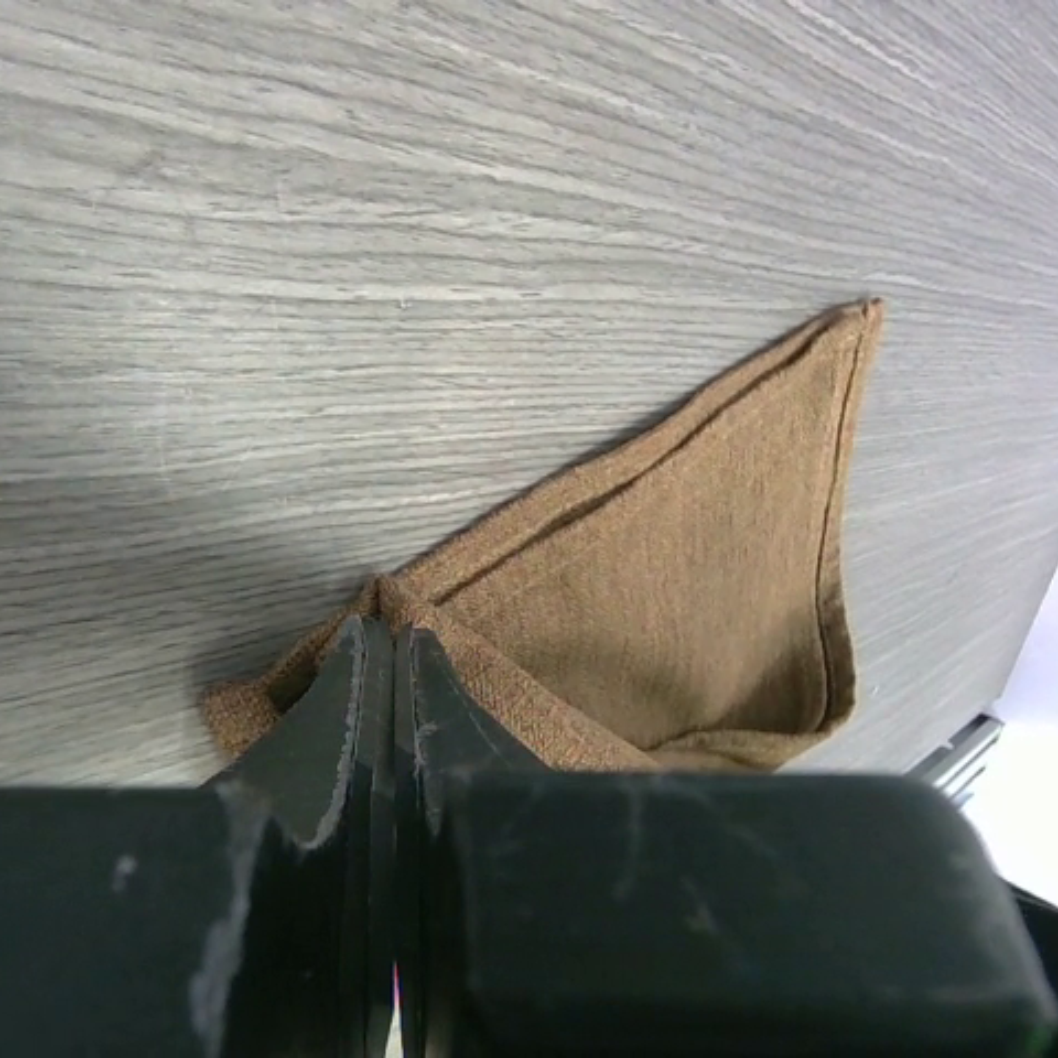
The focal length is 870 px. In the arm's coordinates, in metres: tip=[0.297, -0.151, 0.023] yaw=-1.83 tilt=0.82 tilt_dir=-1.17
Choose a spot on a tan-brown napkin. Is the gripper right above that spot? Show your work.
Tan-brown napkin: at (640, 616)
Where the gripper would land: (341, 610)
Offset right in the picture: about 0.099 m
Offset up in the picture: about -0.037 m
Picture right, in the arm's axes = (cos(yaw), sin(yaw)) = (cos(-1.83), sin(-1.83)) = (-0.256, -0.967)
Picture up, in the arm's axes = (-sin(yaw), cos(yaw)) = (0.967, -0.256)
Move = offset right * picture right + offset up * picture up = 0.099 * (-0.256, -0.967) + (-0.037) * (0.967, -0.256) = (-0.061, -0.086) m
Target = tip + move = (0.297, -0.151) + (-0.061, -0.086) = (0.236, -0.237) m
Distance to move = sqrt((-0.061)^2 + (-0.086)^2) = 0.105 m
Lined up (within 0.02 m)? 0.105 >= 0.02, so no
